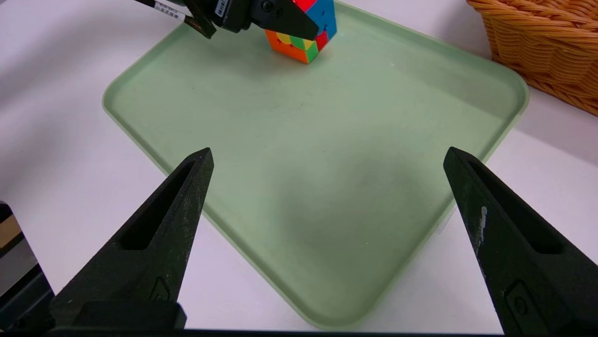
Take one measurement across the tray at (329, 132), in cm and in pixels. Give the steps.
Actual span ~ 27.2 cm
Opposite edges: (213, 224), (408, 29)
Span in the image = sqrt((408 - 213)**2 + (224 - 29)**2) = 276 px
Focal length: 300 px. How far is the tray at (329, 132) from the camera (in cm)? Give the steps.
Depth = focal length * actual span / span in the image = 300 * 27.2 / 276 = 29.6 cm
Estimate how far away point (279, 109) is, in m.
0.308
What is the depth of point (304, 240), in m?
0.243
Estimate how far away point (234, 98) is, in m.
0.327
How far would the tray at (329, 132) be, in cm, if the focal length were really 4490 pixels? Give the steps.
Depth = focal length * actual span / span in the image = 4490 * 27.2 / 276 = 442.5 cm
